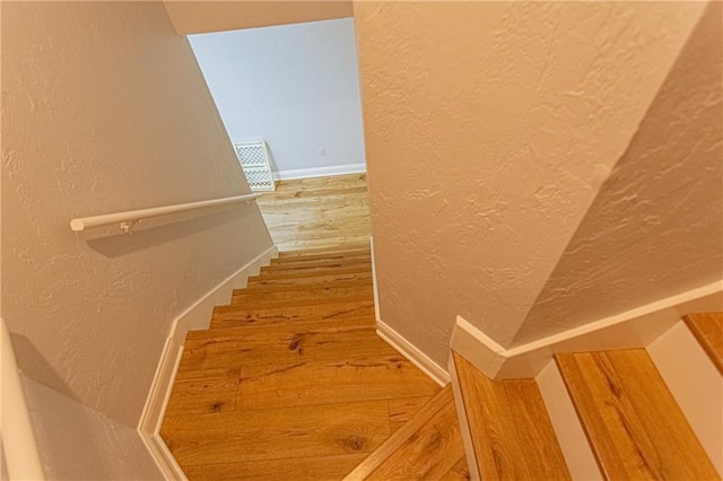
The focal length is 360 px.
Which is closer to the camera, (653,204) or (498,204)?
(653,204)

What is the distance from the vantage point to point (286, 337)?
1.55 metres

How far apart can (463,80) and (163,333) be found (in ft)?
4.51

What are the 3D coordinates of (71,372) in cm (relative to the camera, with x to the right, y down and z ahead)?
(-72, 33, 90)

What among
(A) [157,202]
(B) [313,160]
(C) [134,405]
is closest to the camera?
(C) [134,405]

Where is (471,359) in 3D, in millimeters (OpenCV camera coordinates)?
(338, 366, 1118)

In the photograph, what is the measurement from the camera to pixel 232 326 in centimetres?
173

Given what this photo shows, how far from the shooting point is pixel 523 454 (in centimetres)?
96

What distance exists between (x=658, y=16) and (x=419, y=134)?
0.44 meters

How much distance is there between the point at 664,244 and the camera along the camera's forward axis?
2.10 ft

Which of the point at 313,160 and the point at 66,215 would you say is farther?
the point at 313,160

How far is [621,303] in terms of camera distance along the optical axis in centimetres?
80

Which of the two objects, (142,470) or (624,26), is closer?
(624,26)

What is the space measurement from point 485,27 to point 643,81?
0.24 meters

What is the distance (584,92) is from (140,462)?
4.60ft

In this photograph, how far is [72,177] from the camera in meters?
0.98

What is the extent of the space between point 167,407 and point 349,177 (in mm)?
4132

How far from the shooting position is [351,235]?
4289mm

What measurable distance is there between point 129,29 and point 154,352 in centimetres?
121

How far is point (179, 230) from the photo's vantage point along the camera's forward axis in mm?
1634

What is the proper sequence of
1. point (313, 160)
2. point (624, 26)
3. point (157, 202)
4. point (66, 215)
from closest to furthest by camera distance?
point (624, 26) → point (66, 215) → point (157, 202) → point (313, 160)

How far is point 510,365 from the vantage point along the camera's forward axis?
101 cm

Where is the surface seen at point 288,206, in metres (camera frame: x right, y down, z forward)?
(-0.97, -0.46, 4.83)
